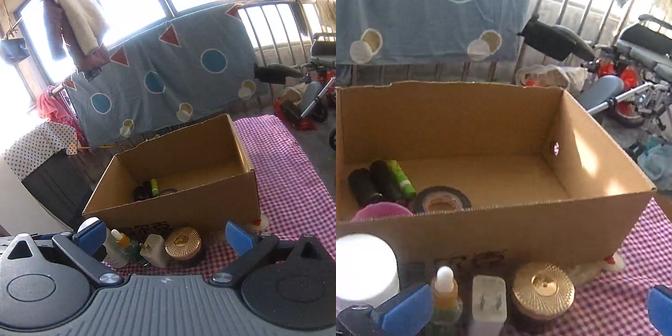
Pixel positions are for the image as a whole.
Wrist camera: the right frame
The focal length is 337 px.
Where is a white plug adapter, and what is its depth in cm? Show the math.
Position in the image: (488, 307)
Edge pixels: (471, 307), (506, 311)
Apparent span = sqrt((506 - 471)**2 + (311 - 307)**2) = 35 px
Real span ~ 2.6 cm
Distance from the camera = focal length * real span / apparent span = 337 * 2.6 / 35 = 25.0 cm
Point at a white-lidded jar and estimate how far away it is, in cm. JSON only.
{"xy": [358, 272], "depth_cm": 17.0}
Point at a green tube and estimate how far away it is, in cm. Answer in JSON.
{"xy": [402, 177], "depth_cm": 35.5}
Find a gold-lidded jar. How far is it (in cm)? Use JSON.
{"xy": [543, 294], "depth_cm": 27.0}
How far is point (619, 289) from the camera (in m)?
0.345
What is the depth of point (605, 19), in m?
1.617
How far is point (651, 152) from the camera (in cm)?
135.6
